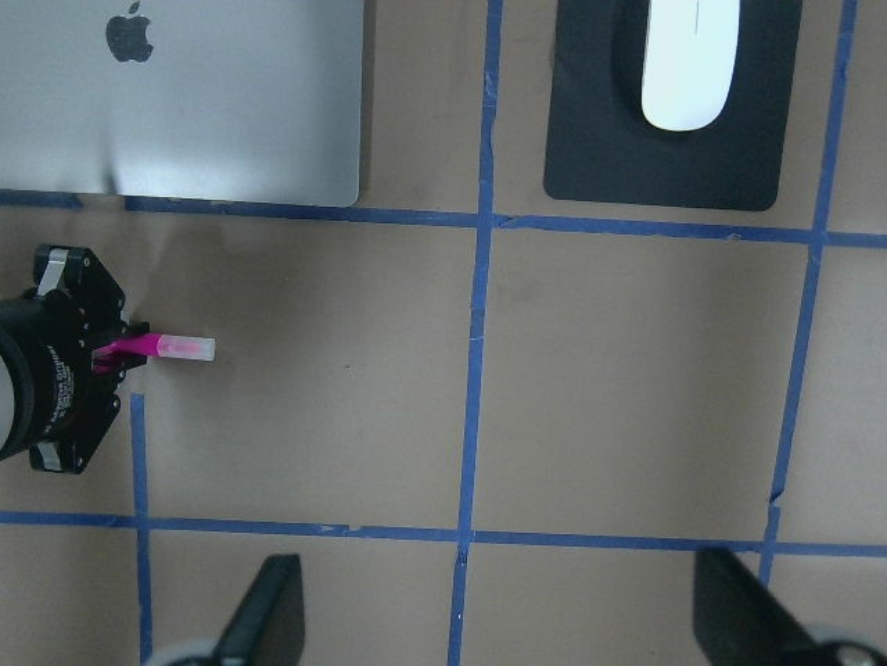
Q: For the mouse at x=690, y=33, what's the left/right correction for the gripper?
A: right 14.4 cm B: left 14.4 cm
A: A
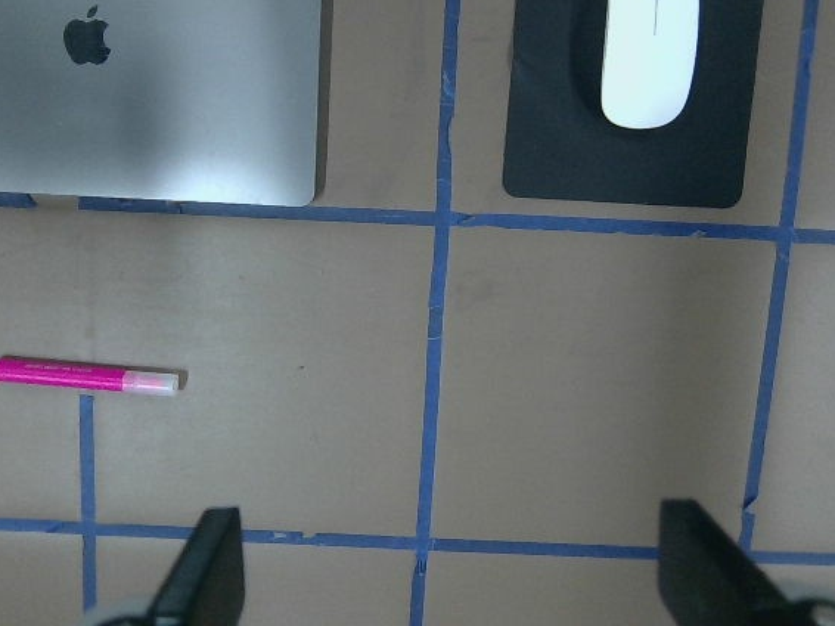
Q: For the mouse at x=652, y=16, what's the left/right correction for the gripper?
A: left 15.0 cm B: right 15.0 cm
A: B
